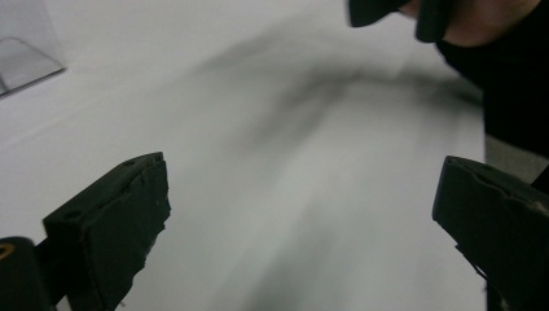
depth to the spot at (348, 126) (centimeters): 24.4
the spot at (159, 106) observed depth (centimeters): 20.8
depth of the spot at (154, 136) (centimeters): 19.0
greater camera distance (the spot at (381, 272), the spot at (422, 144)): spot at (422, 144)
